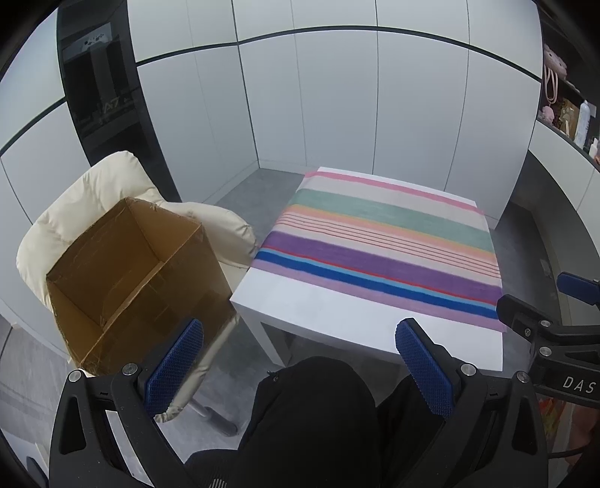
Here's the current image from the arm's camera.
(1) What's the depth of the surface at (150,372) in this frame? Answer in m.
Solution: The depth is 0.063 meters.
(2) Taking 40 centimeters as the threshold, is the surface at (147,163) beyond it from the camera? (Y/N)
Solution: Y
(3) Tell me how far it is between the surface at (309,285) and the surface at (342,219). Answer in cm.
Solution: Roughly 20.4 centimeters.
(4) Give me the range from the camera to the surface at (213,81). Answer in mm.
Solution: Roughly 1038 millimeters from the viewpoint.
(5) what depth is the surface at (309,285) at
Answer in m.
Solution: Estimated at 0.432 meters.
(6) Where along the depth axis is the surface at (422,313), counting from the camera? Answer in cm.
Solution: Approximately 36.8 centimeters.
